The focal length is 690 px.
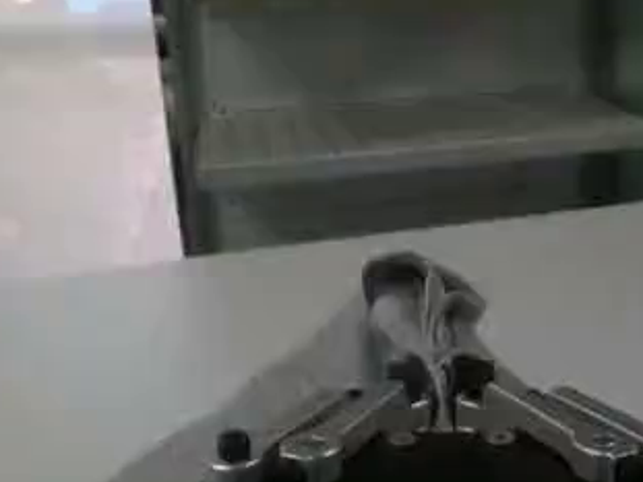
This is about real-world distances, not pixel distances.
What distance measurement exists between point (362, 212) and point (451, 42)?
16.92 inches

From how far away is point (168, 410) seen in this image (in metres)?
0.400

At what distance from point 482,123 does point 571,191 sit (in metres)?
0.433

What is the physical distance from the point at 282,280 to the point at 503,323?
18.1 centimetres

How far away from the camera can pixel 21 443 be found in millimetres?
383

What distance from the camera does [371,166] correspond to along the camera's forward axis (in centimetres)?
114.9

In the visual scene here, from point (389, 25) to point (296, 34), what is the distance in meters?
0.202

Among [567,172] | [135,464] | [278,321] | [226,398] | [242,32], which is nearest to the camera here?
[135,464]

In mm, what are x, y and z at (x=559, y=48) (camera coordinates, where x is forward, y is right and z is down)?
(1517, 555, -448)

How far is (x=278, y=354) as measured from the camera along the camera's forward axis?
447 millimetres

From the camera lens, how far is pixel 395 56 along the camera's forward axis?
1475 mm

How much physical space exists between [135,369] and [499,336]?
0.761 feet

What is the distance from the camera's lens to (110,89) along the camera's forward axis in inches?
64.43

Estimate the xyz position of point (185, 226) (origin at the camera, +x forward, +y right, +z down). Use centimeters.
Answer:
(104.5, -19.9, -2.3)

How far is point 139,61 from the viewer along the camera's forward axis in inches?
63.63

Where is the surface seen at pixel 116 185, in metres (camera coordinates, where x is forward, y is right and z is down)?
(1.715, -0.490, -0.138)

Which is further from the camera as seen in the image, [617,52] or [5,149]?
[5,149]

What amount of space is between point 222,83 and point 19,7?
509mm

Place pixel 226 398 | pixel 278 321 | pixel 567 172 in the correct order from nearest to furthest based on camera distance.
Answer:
pixel 226 398
pixel 278 321
pixel 567 172

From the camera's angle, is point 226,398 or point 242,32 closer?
point 226,398

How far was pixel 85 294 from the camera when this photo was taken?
0.553m

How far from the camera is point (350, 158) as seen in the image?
1140 mm

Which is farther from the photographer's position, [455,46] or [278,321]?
[455,46]
